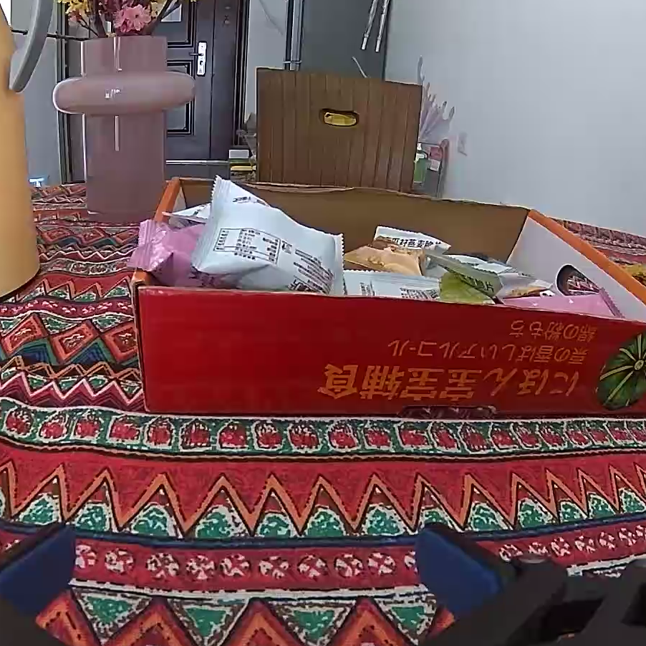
Query: If the camera were focused on the pink vase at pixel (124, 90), would switching to the white printed snack packet at pixel (251, 246) mean focusing farther away?
Result: no
Query: If you covered the half of the photo that does show the pink vase, which half would stay visible, right or left?
Result: right
Query: Scanning the photo from right to left, which object comes up first: the pink vase or the white printed snack packet at pixel (251, 246)?
Result: the white printed snack packet
Query: Making a collage where they overlap and the real depth order is kept, which of the pink vase or the white printed snack packet at pixel (251, 246) goes in front?
Result: the white printed snack packet
